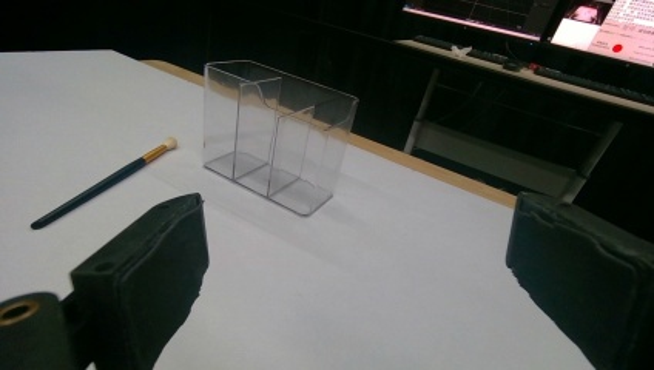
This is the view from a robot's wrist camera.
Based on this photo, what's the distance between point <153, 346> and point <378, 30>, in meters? 2.158 m
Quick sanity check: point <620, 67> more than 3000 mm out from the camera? Nope
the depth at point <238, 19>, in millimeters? 1614 mm
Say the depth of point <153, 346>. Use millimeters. 65 mm
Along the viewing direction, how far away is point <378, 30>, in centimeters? 197.4 cm
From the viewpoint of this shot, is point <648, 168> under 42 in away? Nope
